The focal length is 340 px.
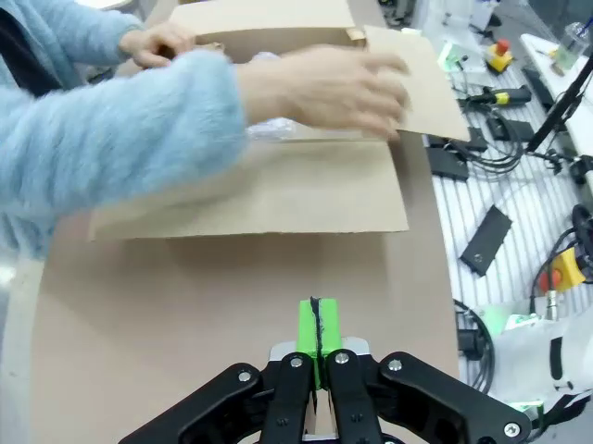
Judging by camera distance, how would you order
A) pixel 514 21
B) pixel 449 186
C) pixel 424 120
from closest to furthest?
pixel 424 120, pixel 449 186, pixel 514 21

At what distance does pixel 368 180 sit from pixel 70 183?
29.1cm

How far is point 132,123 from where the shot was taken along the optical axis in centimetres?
23.4

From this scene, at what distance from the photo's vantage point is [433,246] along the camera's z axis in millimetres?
431

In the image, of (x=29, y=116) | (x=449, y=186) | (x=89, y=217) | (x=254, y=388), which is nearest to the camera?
(x=254, y=388)

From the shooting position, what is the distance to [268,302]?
0.402 m

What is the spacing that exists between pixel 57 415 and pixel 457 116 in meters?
0.692

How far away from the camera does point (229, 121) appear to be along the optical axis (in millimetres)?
256

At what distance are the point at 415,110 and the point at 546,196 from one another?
0.506 metres

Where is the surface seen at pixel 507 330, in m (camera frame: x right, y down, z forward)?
(0.371, 0.182, 0.484)

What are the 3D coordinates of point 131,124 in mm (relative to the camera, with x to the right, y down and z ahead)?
(-128, -80, 234)

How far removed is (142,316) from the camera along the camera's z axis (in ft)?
1.281

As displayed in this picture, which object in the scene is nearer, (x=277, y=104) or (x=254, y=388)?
(x=254, y=388)

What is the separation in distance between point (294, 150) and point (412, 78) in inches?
8.70

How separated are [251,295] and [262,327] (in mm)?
43

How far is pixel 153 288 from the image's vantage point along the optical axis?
407mm

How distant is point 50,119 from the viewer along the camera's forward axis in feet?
0.748

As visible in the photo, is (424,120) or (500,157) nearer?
(424,120)

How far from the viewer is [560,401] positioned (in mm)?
388

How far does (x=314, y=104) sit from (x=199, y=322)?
283 mm

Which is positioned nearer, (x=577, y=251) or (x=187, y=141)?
(x=187, y=141)

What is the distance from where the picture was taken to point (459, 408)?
73 millimetres

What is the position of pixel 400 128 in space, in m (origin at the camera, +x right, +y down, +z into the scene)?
(0.128, -0.119, 0.381)
